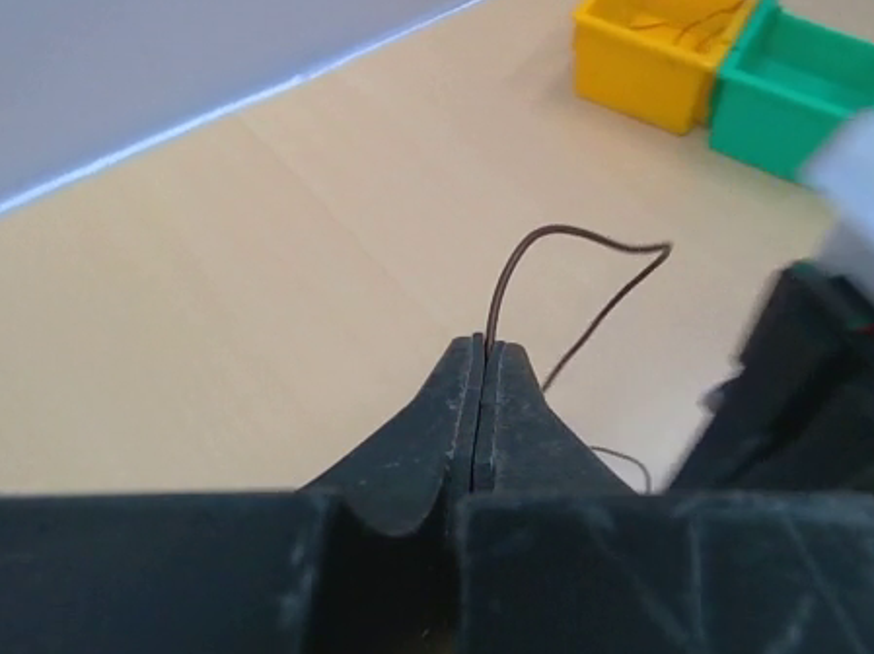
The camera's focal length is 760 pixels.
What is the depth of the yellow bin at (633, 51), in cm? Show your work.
Actual size ≈ 11.5 cm
Edges: (582, 4), (721, 59)
Size in the image = √((721 - 582)² + (59 - 4)²) = 149 px
Distance = focal length × actual size / size in the image = 760 × 11.5 / 149 = 58.7 cm
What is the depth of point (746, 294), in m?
0.524
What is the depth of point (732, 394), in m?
0.232
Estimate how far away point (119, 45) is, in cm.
51.5
